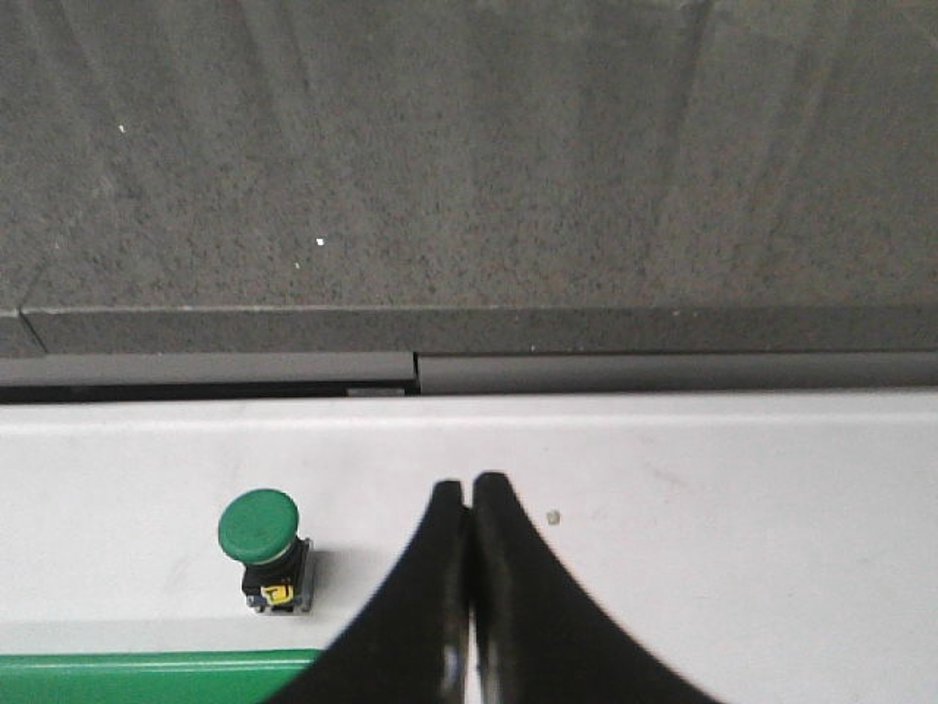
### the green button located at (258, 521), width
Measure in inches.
1.5

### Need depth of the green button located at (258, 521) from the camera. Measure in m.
0.352

